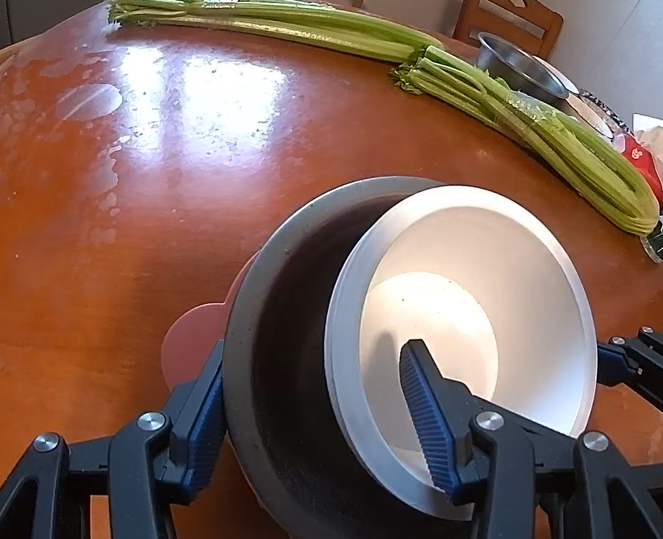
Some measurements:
the point at <204, 433> compared to the point at <405, 193>, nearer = point at <204, 433>
depth to the point at <183, 387> (centimetres) = 9.3
true distance the point at <405, 193> to the point at <258, 309> (centimetres) = 6.8
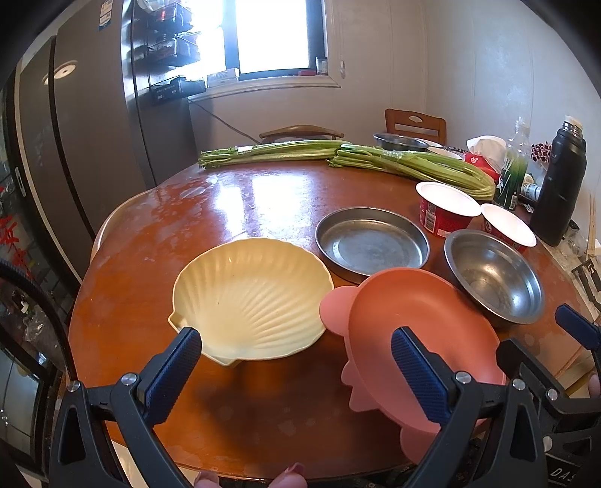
the point at <355, 258> compared to the point at <458, 273>, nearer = point at <458, 273>
depth to the point at <444, 237> (centimetres) = 28.5
true distance the point at <295, 99> to the point at <222, 113> (centimetres) = 44.9
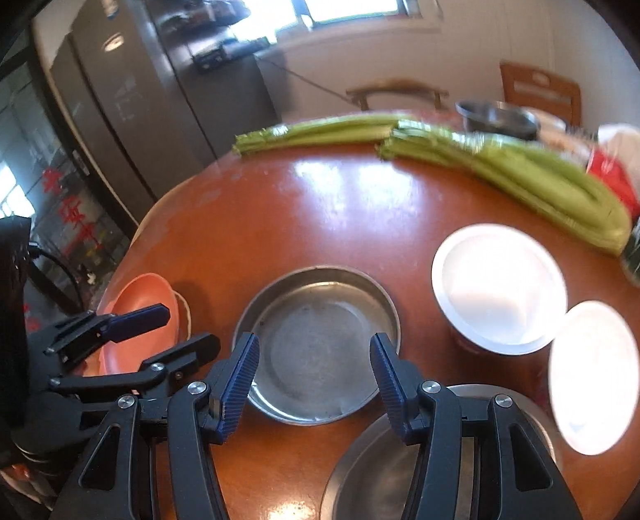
the point at <162, 199> compared to the point at <137, 374>, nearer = point at <137, 374>
depth to the point at <473, 152> (centimetres) = 26.7
true distance the point at <402, 326> to the point at <279, 130> (centimetres) = 47.8
